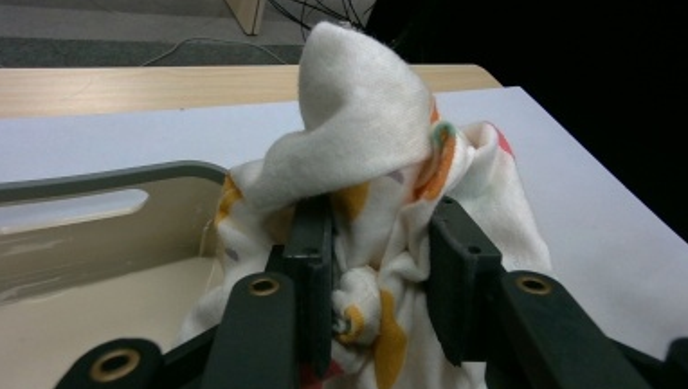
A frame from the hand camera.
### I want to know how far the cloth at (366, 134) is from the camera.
about 89 mm

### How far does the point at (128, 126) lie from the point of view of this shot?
about 379 mm

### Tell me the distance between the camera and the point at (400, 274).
about 90 mm

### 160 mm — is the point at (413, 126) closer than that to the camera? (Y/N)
Y

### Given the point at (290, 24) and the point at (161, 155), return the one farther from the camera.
the point at (290, 24)

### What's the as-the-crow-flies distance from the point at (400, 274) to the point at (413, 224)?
about 12 mm

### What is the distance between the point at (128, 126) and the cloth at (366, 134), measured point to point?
about 365 mm

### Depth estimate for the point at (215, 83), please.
about 484 mm

